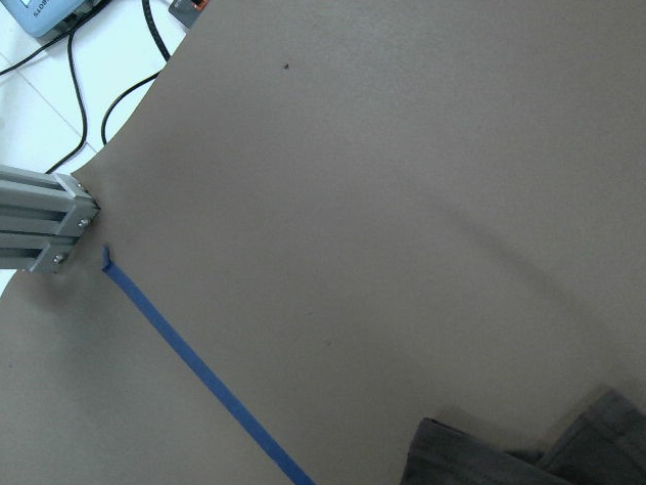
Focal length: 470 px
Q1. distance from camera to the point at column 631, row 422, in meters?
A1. Depth: 0.231 m.

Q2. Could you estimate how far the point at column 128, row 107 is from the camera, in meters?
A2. Approximately 0.461 m.

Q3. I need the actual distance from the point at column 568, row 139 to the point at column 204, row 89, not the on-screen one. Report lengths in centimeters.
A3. Just about 22.9 cm.

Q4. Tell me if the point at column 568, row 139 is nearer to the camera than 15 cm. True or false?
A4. false

